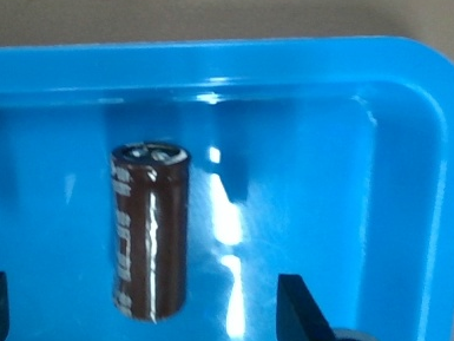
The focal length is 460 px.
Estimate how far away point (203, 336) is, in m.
0.203
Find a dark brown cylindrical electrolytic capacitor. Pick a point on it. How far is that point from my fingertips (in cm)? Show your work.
Where the fingertips would meet: pixel (142, 299), depth ≈ 16.4 cm
Dark brown cylindrical electrolytic capacitor: pixel (150, 171), depth ≈ 15.6 cm
Ahead = object depth - fingertip depth = 15.6 - 16.4 = -0.8 cm
Right of the fingertips ≈ 0.3 cm
Down from the fingertips ≈ -4.7 cm
Total distance = √(ahead² + right² + down²) = √((-0.8)² + 0.3² + (-4.7)²) = 4.8 cm
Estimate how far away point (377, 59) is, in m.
0.144
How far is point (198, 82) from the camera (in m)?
0.144
